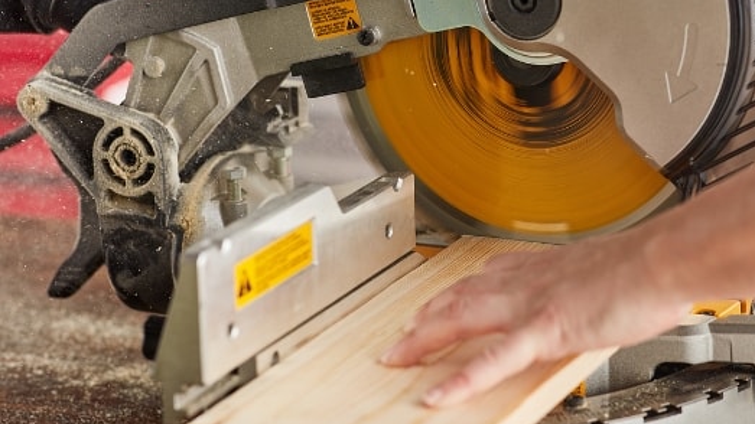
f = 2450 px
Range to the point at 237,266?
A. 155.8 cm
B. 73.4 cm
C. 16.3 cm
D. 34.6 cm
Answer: A. 155.8 cm
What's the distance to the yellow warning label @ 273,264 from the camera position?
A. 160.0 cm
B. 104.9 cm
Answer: A. 160.0 cm
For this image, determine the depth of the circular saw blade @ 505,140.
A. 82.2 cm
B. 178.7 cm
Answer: B. 178.7 cm
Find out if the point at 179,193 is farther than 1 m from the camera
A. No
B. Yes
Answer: B. Yes
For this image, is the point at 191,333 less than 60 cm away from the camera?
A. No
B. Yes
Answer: A. No
